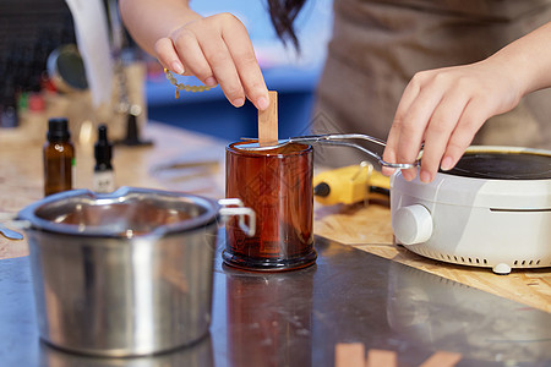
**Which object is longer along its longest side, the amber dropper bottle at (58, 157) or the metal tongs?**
For the amber dropper bottle at (58, 157) versus the metal tongs, the larger object is the metal tongs.

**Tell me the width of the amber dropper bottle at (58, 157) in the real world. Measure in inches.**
The real width of the amber dropper bottle at (58, 157) is roughly 1.4 inches.

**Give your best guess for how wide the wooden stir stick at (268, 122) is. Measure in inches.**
The width of the wooden stir stick at (268, 122) is 0.7 inches.

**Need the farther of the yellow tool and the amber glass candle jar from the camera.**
Of the yellow tool and the amber glass candle jar, the more distant from the viewpoint is the yellow tool.

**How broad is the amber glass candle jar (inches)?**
From the image, the width of the amber glass candle jar is estimated at 3.0 inches.

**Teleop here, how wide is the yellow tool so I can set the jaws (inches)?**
A grasp on the yellow tool requires a jaw opening of about 1.6 inches.

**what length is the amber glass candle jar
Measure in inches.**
End to end, the amber glass candle jar spans about 4.2 inches.

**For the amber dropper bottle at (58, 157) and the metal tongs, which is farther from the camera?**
Between the amber dropper bottle at (58, 157) and the metal tongs, the greater distance from the camera belongs to the amber dropper bottle.

